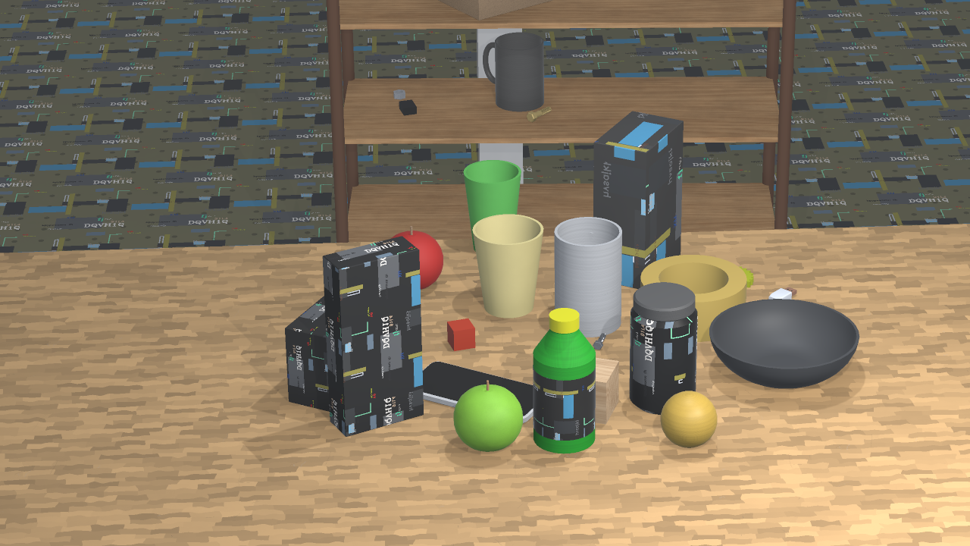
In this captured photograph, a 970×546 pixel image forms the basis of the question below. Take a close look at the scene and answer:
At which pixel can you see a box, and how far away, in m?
(641, 188), 2.912 m

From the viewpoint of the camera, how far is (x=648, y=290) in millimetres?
2695

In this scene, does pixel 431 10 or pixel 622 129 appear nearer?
pixel 622 129

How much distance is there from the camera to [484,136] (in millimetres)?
4441

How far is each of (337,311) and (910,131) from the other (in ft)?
10.006

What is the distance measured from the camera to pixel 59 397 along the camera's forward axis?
2765mm

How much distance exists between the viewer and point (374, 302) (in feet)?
8.644

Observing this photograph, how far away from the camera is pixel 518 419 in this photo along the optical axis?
263.3 cm

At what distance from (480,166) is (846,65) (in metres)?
2.884

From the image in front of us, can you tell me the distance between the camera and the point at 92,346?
9.397 feet

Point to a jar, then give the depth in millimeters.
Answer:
[662, 344], 2672 millimeters

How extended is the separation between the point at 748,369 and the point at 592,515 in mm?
277

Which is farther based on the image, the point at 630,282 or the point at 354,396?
the point at 630,282

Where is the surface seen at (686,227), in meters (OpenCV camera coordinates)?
(0.349, -0.079, 4.592)

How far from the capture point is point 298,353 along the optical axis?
271.6cm

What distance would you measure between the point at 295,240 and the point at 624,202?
7.186 feet

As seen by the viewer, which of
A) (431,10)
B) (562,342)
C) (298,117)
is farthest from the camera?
(298,117)

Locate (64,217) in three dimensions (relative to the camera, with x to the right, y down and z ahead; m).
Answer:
(-0.819, -0.108, 5.164)

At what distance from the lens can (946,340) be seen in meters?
2.850
